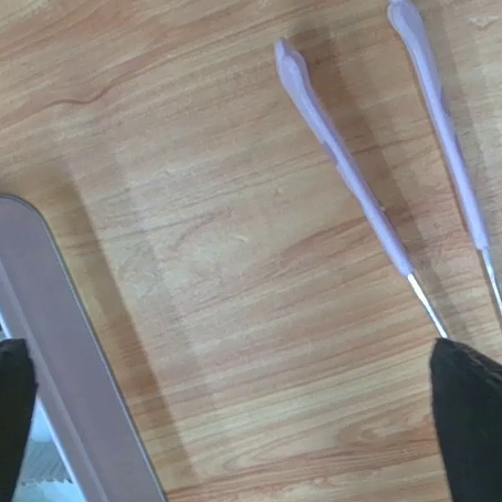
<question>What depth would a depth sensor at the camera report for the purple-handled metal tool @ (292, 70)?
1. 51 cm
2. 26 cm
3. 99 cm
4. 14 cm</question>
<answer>2</answer>
